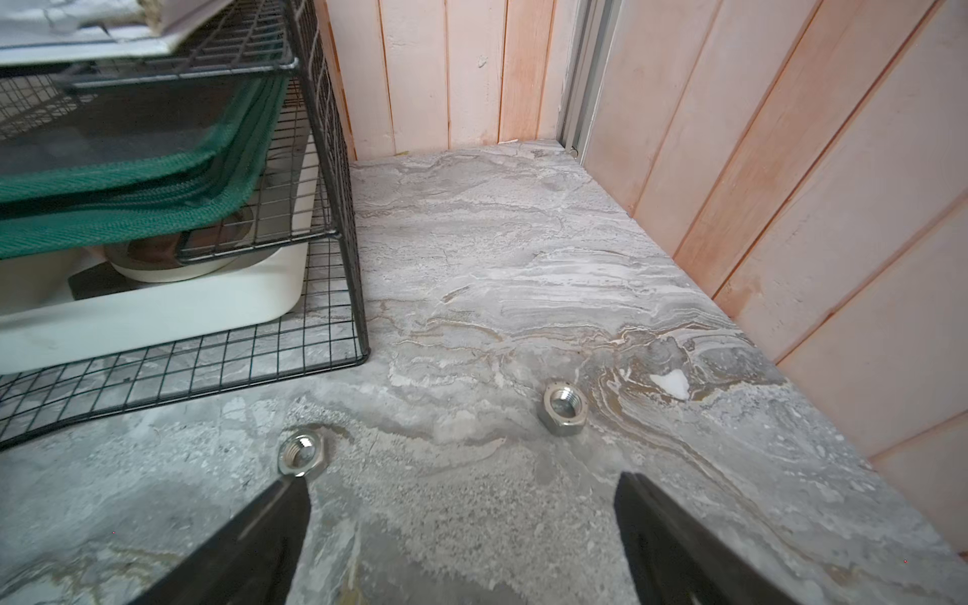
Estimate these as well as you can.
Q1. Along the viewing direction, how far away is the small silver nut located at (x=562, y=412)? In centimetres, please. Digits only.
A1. 18.9

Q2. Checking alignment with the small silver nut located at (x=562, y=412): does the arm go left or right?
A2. right

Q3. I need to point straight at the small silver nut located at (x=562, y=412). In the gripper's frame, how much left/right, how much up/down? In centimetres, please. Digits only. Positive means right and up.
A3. (5.3, -5.0)

